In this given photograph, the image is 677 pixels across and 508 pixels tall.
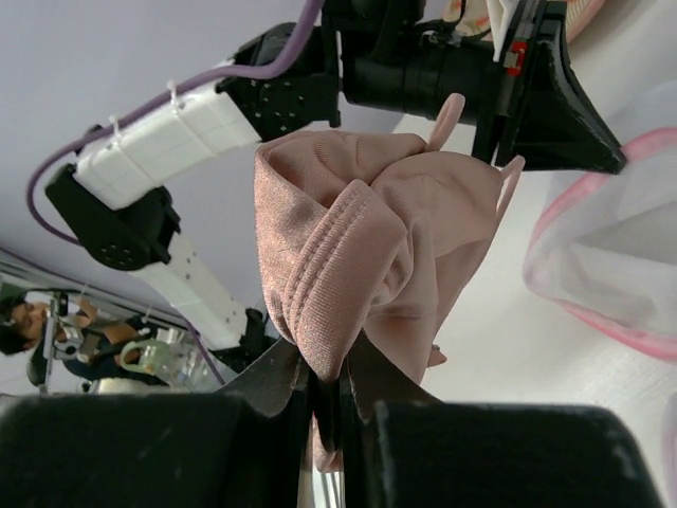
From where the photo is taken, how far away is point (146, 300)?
946mm

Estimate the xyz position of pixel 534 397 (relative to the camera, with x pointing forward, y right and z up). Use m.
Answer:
(0.326, 0.156, -0.111)

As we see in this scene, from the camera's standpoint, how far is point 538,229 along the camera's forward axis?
0.343 m

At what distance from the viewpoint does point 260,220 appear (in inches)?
4.66

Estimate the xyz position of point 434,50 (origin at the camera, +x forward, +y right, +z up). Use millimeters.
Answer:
(272, 63, 137)

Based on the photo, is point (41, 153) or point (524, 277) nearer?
point (524, 277)

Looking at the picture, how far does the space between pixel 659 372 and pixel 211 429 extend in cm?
32.0

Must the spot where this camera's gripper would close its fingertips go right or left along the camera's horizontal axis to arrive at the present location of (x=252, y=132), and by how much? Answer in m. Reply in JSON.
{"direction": "left", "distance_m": 0.064}

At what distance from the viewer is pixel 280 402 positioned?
6.8cm

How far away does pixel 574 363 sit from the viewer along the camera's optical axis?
0.309m

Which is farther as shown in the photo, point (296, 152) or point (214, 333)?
point (214, 333)

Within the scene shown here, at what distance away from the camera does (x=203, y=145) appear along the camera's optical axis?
34.7 centimetres

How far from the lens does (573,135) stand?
27.9 cm

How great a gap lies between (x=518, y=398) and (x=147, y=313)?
2.778ft

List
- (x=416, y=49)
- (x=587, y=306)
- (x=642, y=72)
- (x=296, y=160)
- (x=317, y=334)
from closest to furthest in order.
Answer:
1. (x=317, y=334)
2. (x=296, y=160)
3. (x=416, y=49)
4. (x=587, y=306)
5. (x=642, y=72)

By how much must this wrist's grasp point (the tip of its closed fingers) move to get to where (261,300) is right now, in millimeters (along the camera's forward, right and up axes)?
(860, -182, -83)

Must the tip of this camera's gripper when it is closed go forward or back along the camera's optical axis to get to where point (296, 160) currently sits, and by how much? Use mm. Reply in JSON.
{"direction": "back", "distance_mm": 27}

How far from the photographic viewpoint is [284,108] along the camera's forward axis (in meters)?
0.305

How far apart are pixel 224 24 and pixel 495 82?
0.571m

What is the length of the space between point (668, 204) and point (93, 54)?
2.560 feet

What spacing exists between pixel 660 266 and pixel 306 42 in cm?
27.3

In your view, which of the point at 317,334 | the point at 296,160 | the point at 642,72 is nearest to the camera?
the point at 317,334

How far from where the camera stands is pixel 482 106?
26.7 centimetres

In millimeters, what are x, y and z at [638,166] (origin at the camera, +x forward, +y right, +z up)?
(289, 212, 64)

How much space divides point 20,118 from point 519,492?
89.5cm

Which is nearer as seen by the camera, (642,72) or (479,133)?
(479,133)

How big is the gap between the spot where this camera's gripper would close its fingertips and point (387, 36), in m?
0.203
